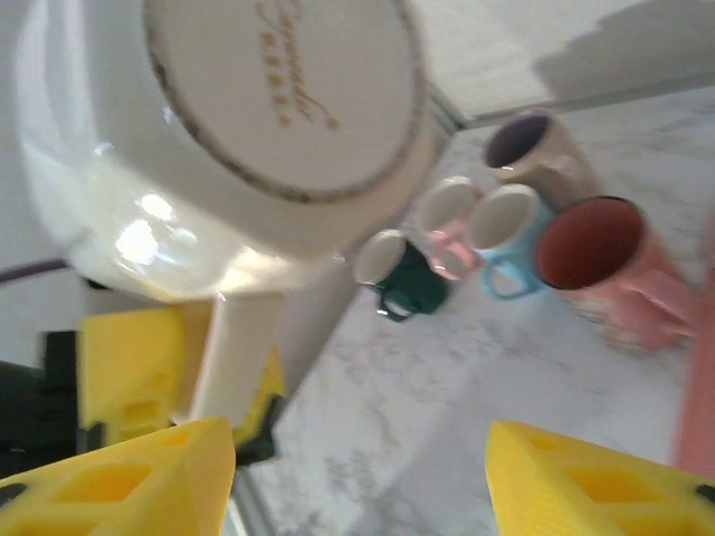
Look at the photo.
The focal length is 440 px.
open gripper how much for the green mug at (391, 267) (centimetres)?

7 centimetres.

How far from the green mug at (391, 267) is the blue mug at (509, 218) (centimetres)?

15 centimetres.

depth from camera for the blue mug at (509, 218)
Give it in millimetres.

459 millimetres.

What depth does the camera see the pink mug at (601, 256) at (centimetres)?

38 centimetres.

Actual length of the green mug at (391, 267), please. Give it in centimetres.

12 centimetres.

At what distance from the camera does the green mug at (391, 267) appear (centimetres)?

53 centimetres.

